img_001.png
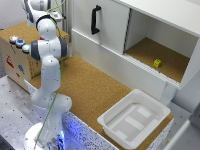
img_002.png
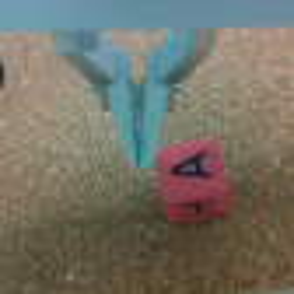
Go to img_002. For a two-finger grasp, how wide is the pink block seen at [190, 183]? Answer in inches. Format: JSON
{"answer_in": 1.2}
